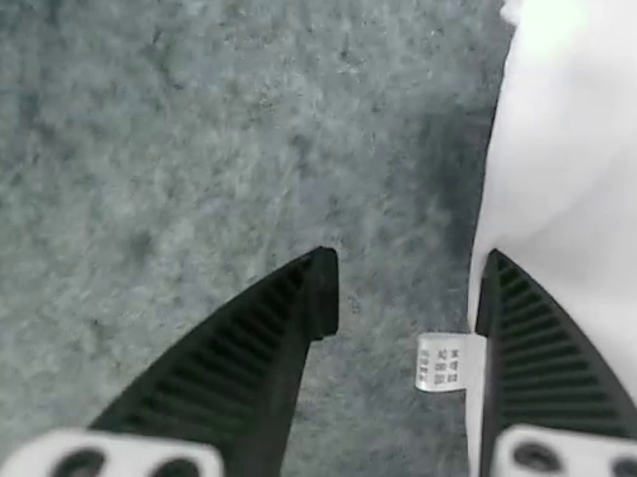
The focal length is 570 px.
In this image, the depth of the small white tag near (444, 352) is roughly 17cm.
